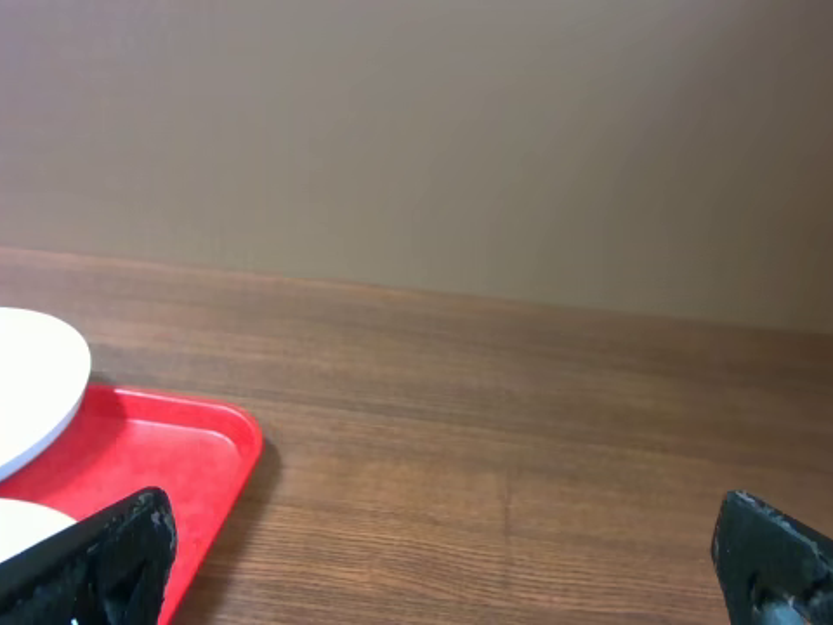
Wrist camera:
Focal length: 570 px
1. The red tray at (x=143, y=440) sideways from the fingers: how far?
It comes to 19.5cm to the left.
2. Along the tool's pointing axis, how far past the tip is the red tray?
Looks like 21.9cm.
